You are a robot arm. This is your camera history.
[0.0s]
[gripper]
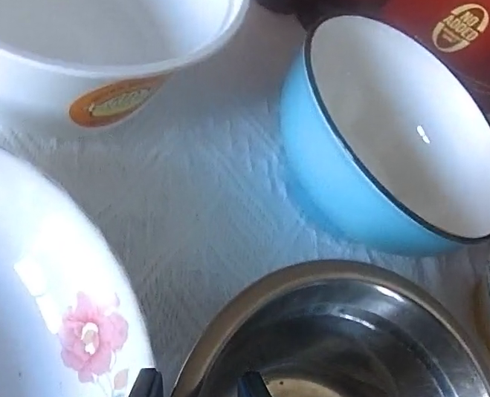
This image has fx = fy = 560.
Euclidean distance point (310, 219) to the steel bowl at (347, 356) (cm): 10.6
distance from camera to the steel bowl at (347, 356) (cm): 20.3
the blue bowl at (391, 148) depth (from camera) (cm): 34.3
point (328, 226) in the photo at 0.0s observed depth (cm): 29.1
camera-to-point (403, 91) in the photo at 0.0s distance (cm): 32.8
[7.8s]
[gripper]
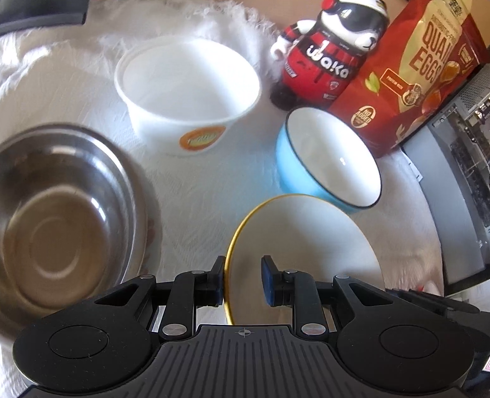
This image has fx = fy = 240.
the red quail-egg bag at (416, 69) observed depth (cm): 22.6
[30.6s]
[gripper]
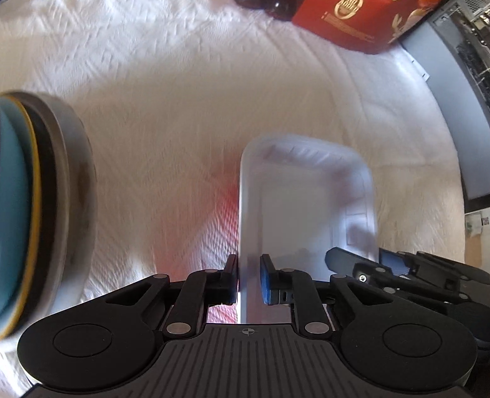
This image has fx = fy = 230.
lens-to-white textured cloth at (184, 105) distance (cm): 18.8
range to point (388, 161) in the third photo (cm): 24.5
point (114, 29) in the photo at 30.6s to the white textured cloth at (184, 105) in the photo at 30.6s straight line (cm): 14.6
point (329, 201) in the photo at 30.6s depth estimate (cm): 19.0
